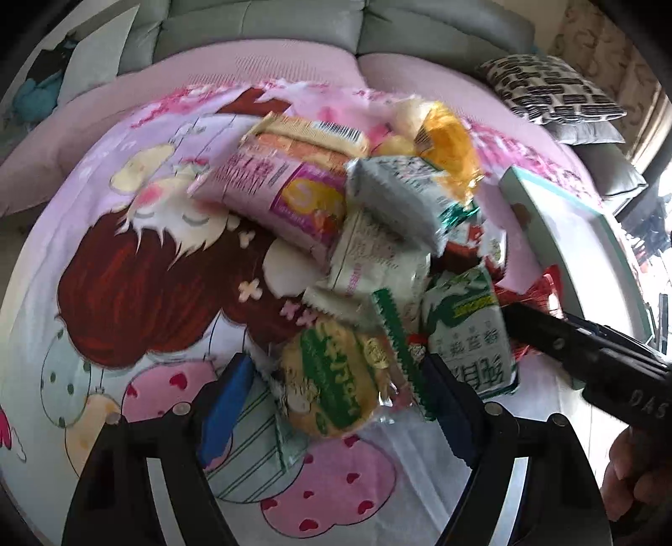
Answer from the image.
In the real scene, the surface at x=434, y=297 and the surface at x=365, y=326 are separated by 39 mm, point to point.
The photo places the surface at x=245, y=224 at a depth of 155 mm.
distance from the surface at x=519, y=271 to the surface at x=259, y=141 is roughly 230 mm
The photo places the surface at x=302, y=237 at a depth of 140 mm.
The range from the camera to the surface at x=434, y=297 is 124 mm.
